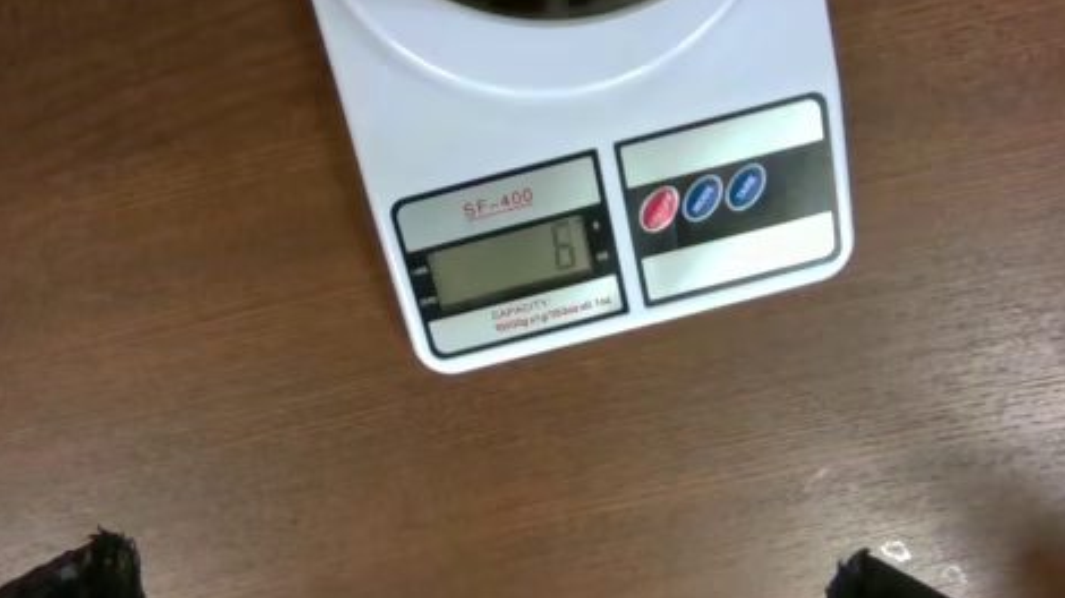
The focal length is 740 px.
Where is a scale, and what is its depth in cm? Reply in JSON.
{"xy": [603, 159], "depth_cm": 23.4}
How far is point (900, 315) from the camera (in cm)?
26.8
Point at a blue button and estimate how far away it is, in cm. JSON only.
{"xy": [751, 180], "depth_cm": 23.8}
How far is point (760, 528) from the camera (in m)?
0.283
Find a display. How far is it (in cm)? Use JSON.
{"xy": [538, 252], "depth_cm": 24.2}
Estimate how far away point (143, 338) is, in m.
0.264
